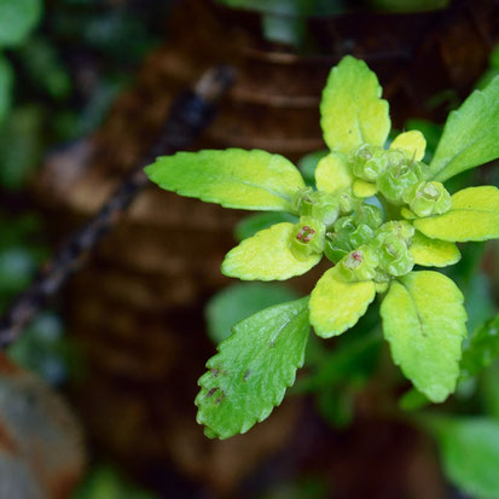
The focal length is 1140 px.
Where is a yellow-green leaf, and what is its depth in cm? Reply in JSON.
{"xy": [230, 178], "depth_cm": 10.9}
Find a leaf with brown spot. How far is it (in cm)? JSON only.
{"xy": [253, 369], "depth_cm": 10.4}
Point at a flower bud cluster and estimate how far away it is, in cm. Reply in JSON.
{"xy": [355, 233], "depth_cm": 10.4}
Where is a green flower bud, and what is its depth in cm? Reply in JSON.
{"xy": [346, 237], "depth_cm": 10.5}
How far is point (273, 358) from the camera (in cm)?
10.4
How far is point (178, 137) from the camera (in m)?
0.135
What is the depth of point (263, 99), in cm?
14.3
